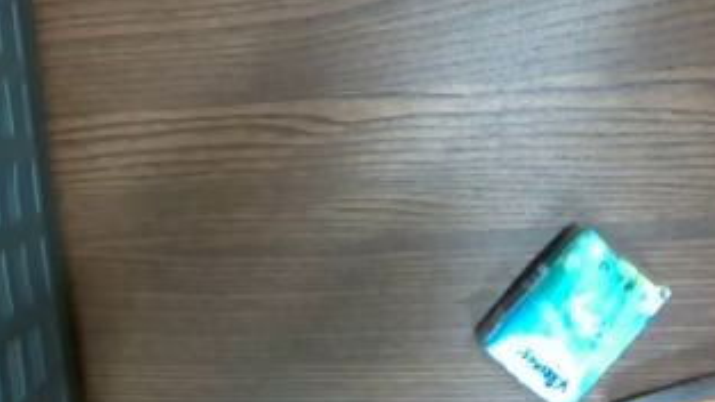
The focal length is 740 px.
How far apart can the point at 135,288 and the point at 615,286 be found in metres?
0.235

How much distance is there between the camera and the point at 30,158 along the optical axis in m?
0.331

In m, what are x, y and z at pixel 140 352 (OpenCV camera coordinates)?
(-0.114, 0.080, 0.385)

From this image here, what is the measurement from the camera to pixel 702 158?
1.191 feet

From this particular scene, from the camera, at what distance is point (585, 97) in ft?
1.190

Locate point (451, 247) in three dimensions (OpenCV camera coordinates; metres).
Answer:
(0.045, 0.023, 0.372)

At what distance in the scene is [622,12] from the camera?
1.175ft

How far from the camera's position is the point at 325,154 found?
371mm

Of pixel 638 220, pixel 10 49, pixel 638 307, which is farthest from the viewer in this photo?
pixel 638 220

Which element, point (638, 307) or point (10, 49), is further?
point (638, 307)

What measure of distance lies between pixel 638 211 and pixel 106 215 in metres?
0.266

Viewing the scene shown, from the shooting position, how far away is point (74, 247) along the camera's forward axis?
14.99 inches

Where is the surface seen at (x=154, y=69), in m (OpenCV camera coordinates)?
(-0.104, -0.067, 0.370)

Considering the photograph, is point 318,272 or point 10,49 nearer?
point 10,49

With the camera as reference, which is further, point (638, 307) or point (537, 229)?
point (537, 229)

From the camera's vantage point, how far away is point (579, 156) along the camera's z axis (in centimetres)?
36.5

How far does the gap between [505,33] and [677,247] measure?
132 millimetres

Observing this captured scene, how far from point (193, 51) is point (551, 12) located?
0.176 metres

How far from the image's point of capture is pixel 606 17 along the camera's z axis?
14.12 inches

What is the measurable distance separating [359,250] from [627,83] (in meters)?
0.151

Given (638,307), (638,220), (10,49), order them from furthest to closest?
(638,220) > (638,307) > (10,49)

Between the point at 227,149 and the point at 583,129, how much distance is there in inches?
6.88

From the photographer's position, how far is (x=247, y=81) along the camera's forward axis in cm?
36.9
